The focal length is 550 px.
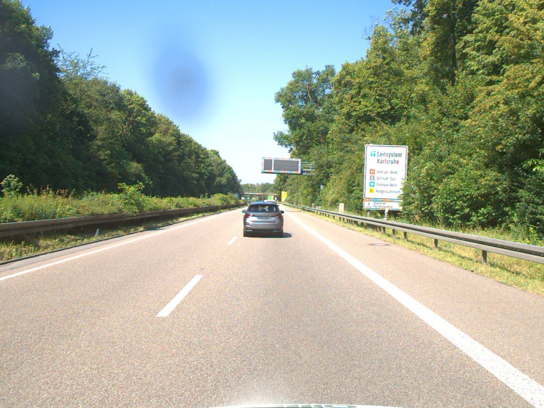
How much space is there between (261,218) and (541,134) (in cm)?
1047

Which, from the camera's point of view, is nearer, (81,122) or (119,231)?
(119,231)

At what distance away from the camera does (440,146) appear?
22.1 m

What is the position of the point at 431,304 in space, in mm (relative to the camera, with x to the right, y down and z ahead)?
(2383, 1430, 8129)

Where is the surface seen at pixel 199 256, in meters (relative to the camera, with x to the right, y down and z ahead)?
(-1.94, 1.35, 14.71)

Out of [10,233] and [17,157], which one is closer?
[10,233]

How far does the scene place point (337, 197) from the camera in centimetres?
5814

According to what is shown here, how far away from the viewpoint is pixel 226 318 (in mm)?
7102

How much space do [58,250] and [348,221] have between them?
80.1 feet

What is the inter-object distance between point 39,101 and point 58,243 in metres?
52.5

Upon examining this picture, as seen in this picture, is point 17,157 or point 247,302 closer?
point 247,302

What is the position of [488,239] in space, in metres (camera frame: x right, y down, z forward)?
(5.18, 0.82, 13.02)

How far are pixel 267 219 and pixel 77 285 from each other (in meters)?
12.6

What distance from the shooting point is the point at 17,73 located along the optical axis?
47008mm

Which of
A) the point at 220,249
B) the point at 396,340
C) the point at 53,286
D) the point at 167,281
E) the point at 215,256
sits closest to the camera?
the point at 396,340

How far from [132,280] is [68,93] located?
7125 cm

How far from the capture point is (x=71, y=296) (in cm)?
858

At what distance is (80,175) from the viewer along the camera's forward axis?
226ft

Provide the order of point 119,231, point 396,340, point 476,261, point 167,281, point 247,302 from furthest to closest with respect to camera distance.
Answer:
1. point 119,231
2. point 476,261
3. point 167,281
4. point 247,302
5. point 396,340

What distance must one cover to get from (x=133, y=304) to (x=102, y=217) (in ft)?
47.9

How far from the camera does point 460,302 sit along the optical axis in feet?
27.5

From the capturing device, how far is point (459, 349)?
5.65 meters

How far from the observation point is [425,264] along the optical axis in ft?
44.3
